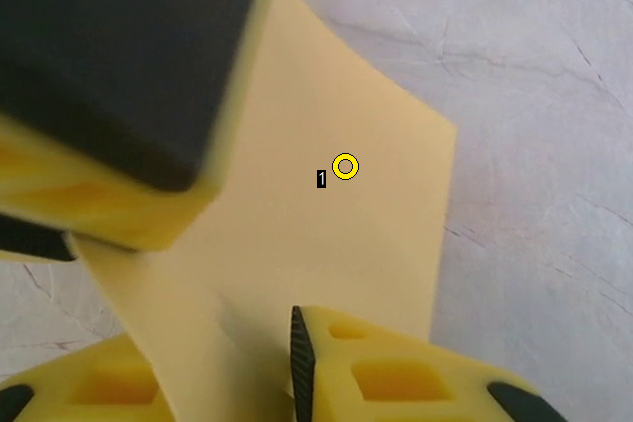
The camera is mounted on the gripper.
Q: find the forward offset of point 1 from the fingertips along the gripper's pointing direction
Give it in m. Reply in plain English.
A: Approximately 0.068m.
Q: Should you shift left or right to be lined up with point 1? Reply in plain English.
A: Looks like right.
